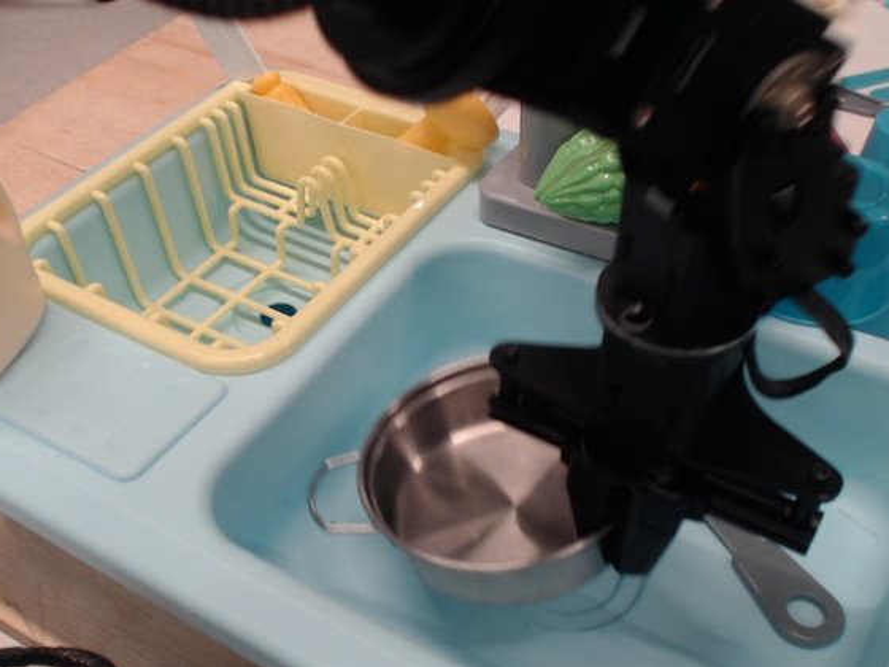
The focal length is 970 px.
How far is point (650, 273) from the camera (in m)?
0.228
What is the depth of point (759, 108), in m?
0.176
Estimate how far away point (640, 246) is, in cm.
22.7
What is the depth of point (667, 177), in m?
0.216
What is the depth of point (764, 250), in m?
0.206
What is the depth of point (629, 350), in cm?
24.6
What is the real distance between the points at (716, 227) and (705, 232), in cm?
0.3
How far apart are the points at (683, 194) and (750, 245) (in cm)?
1.9
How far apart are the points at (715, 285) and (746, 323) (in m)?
0.018
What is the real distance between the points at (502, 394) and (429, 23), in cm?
18.1
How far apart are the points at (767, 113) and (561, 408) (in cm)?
13.6
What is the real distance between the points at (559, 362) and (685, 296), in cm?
7.1
